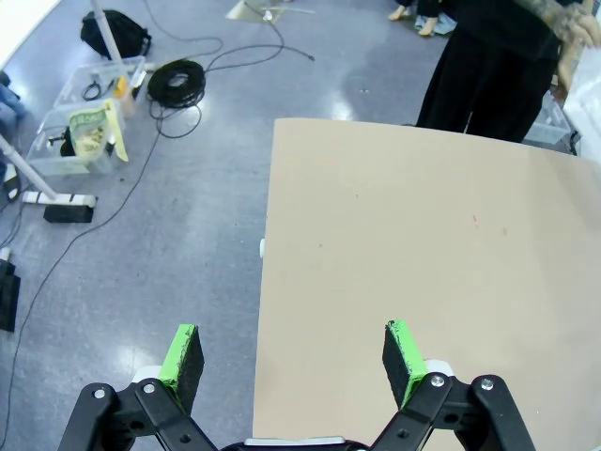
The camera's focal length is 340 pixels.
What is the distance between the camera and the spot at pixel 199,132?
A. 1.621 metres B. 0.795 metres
A
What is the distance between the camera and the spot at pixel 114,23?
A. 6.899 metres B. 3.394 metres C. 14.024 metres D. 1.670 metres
D
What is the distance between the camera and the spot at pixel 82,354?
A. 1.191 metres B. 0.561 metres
A
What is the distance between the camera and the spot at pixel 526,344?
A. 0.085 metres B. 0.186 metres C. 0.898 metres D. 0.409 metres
D
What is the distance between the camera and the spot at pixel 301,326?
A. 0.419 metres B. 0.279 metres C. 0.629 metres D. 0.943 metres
A
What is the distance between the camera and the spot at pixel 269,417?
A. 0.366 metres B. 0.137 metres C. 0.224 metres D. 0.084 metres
A
